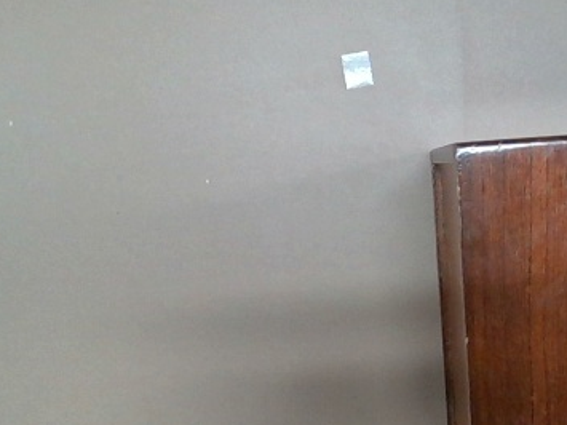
Q: depth from camera for the spot at pixel x=243, y=136
A: 0.566 meters B: 0.894 meters
A: A: 0.566 meters
Q: depth from camera for the spot at pixel x=130, y=382
A: 0.293 meters B: 0.600 meters
A: B: 0.600 meters
Q: depth from camera for the spot at pixel x=401, y=154
A: 5.244 meters B: 2.466 meters C: 1.159 meters D: 0.545 meters
A: D: 0.545 meters
Q: depth from camera for the spot at pixel x=543, y=130
A: 1.527 meters B: 0.895 meters C: 0.525 meters
A: C: 0.525 meters
Q: depth from camera for the spot at pixel x=203, y=333
A: 0.163 meters B: 0.585 meters C: 0.309 meters D: 1.108 meters
A: B: 0.585 meters
